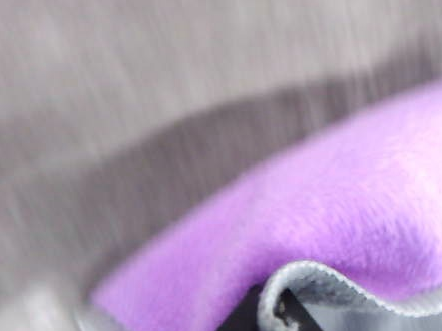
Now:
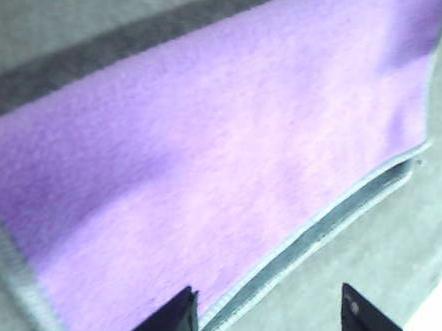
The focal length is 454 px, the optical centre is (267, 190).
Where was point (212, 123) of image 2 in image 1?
hidden
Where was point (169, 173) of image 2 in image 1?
out of view
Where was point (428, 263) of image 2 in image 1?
out of view
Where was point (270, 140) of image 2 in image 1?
hidden
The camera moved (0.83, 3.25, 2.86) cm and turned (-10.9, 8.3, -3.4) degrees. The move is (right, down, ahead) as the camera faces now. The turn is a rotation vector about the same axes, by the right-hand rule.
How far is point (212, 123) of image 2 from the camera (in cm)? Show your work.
Match in image 1: hidden, so can't triangulate
Depth ≈ 16.0 cm
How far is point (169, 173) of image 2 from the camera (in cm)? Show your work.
Match in image 1: out of view, so can't triangulate
Depth ≈ 15.3 cm
